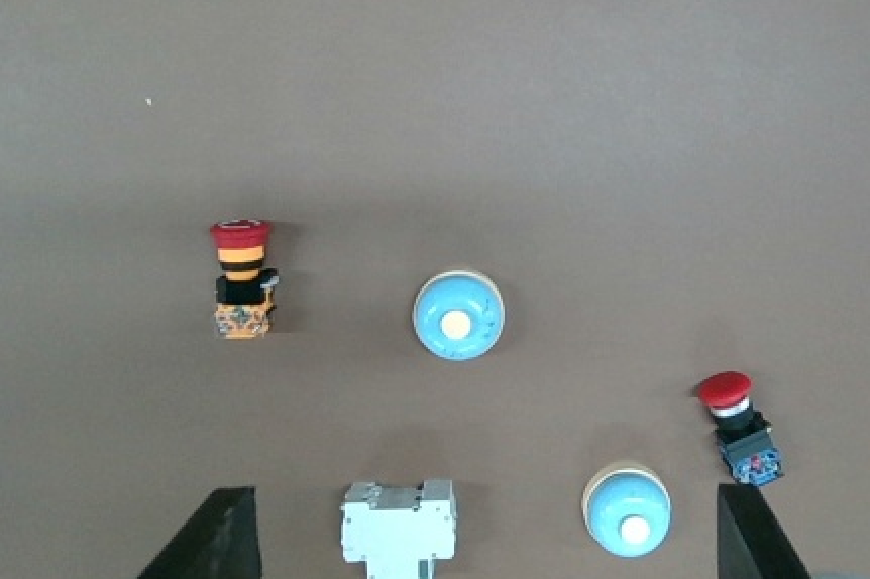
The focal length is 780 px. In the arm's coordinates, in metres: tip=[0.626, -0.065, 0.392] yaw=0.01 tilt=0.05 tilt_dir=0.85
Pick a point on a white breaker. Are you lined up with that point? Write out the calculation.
White breaker: pixel (396, 529)
Going straight down, the gripper lands at: (497, 256)
Gap right in the picture ≈ -0.073 m
Gap up in the picture ≈ -0.185 m
Picture right, in the arm's axes = (cos(yaw), sin(yaw)) = (cos(0.01), sin(0.01)) = (1.000, 0.010)
Picture up, in the arm's axes = (-sin(yaw), cos(yaw)) = (-0.010, 1.000)
Move = gap right × picture right + gap up × picture up = -0.073 × (1.000, 0.010) + (-0.185) × (-0.010, 1.000) = (-0.071, -0.186) m
New position = tip + move = (0.626, -0.065) + (-0.071, -0.186) = (0.555, -0.251) m
Length of the move = √((-0.071)² + (-0.186)²) = 0.199 m
Lined up (within 0.02 m)? 0.199 ≥ 0.02, so no
